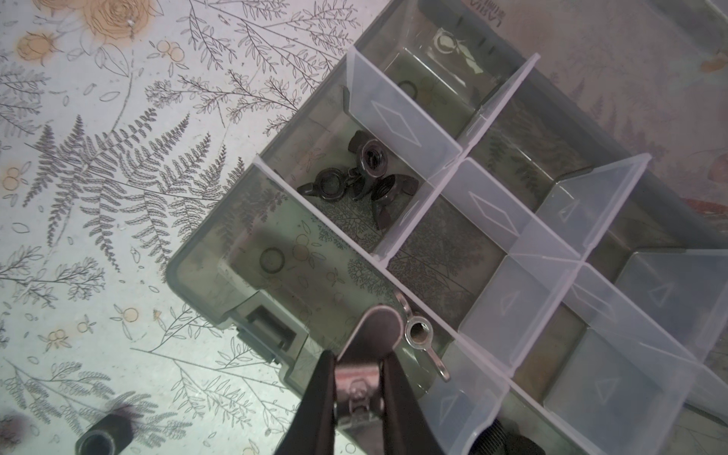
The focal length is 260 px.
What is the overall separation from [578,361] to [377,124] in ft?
0.64

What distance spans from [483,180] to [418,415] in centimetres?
9.8

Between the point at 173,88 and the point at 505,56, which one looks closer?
the point at 505,56

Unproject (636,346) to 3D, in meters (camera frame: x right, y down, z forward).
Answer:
(0.156, 0.066, 0.144)

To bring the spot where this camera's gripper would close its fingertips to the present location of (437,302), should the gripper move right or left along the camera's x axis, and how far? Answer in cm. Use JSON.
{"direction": "right", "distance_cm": 5.3}

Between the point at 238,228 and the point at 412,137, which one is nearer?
the point at 412,137

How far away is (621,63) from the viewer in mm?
198

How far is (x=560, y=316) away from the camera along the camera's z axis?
6.96 inches

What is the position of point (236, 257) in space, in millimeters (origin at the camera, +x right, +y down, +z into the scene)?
(-79, 22, 163)

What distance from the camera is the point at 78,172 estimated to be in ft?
0.53

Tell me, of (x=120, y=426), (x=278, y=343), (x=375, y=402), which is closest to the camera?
(x=375, y=402)

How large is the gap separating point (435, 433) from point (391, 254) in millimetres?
94

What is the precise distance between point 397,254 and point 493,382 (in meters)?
0.08

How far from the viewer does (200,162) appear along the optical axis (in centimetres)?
16.8

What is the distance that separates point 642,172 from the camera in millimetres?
126

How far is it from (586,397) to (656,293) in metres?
0.07

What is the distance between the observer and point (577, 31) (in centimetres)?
19.7

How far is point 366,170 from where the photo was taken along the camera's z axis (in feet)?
0.47

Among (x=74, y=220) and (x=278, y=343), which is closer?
(x=278, y=343)

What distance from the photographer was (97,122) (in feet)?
0.54

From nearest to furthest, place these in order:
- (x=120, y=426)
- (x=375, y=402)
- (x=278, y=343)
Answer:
1. (x=375, y=402)
2. (x=278, y=343)
3. (x=120, y=426)

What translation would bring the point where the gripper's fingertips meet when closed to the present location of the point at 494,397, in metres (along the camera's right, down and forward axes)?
(0.060, 0.022, 0.018)

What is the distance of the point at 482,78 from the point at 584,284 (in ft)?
0.41

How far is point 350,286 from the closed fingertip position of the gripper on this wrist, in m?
0.07

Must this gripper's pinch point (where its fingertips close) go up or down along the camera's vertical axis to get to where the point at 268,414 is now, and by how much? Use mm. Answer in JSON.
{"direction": "down", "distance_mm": 62}

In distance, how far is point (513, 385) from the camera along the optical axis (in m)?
0.11

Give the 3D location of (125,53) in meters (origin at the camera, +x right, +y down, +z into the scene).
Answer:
(-0.156, -0.105, 0.170)
